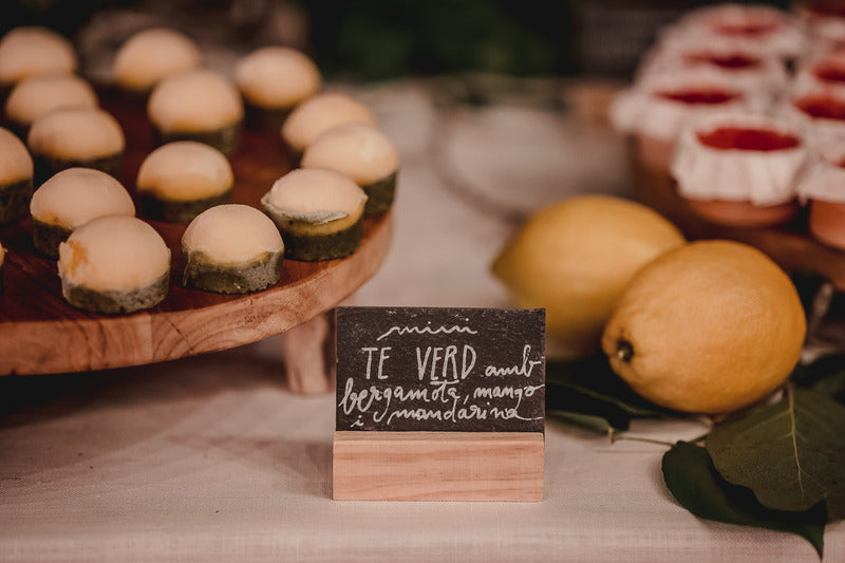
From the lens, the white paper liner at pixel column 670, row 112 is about 661 mm away.
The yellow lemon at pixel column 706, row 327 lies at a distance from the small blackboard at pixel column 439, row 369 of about 107 mm.
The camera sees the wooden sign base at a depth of 479 mm.
